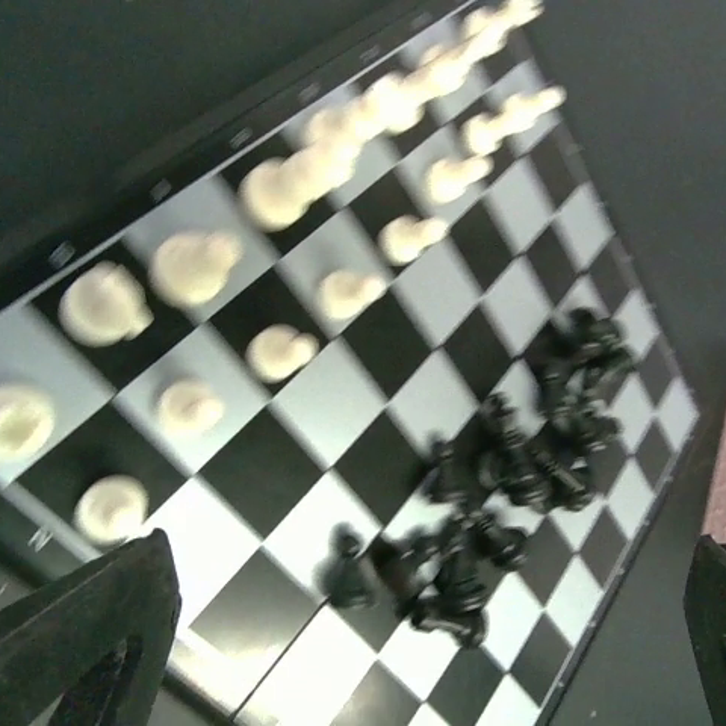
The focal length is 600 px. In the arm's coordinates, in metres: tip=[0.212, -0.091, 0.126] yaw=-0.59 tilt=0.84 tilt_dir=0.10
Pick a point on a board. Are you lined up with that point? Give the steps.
Board: pixel (322, 449)
Going straight down, the gripper lands at: (208, 490)
Error right in the image ≈ 0.037 m
Error up in the image ≈ 0.011 m
Image right, in the arm's axes = (cos(yaw), sin(yaw)) = (cos(-0.59), sin(-0.59)) = (0.831, -0.556)
Image up, in the arm's axes = (-sin(yaw), cos(yaw)) = (0.556, 0.831)
Move = error right × image right + error up × image up = 0.037 × (0.831, -0.556) + 0.011 × (0.556, 0.831) = (0.037, -0.011) m
Target = tip + move = (0.212, -0.091) + (0.037, -0.011) = (0.249, -0.102) m
Length of the move = √(0.037² + (-0.011)²) = 0.039 m
Lined up (within 0.02 m)? 0.039 ≥ 0.02, so no
